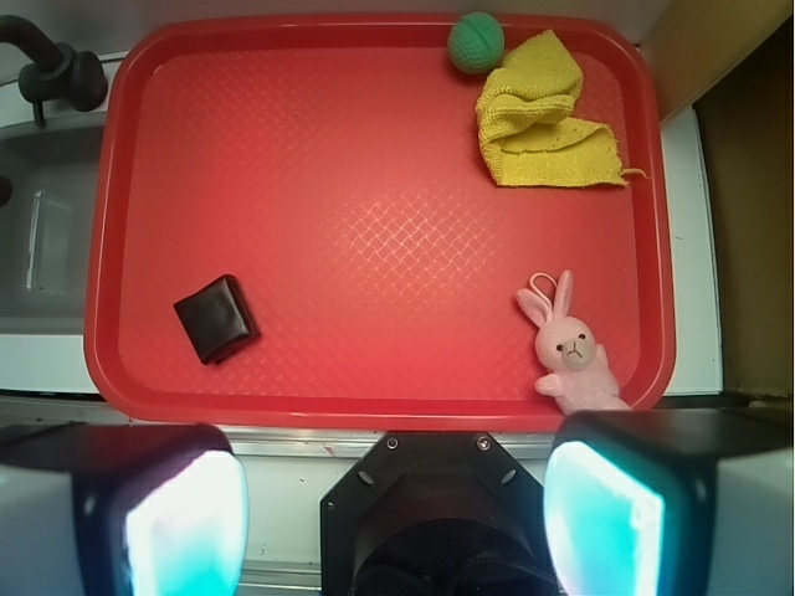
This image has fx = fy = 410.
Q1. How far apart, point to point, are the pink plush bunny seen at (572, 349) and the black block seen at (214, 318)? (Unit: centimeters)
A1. I get 24.2 centimeters.

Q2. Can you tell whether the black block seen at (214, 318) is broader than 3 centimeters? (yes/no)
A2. Yes

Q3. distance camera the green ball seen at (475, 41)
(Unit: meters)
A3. That's 0.274 meters.

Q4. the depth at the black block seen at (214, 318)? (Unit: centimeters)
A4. It's about 28.0 centimeters away.

